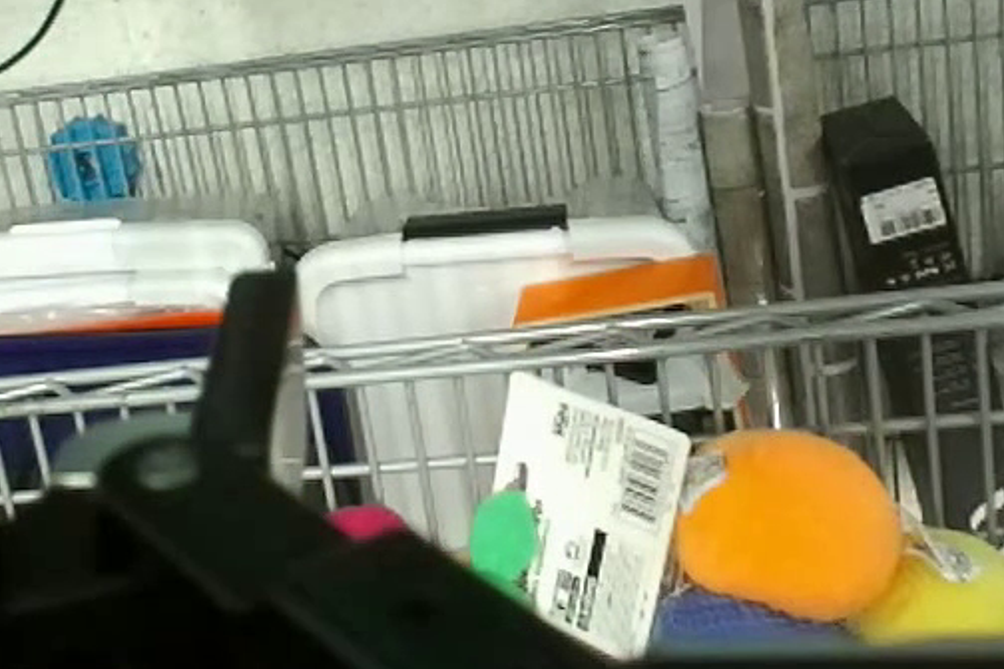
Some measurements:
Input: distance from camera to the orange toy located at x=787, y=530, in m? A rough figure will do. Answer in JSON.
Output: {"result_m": 0.53}
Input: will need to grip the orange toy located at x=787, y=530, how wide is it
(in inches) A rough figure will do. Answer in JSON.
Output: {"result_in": 3}
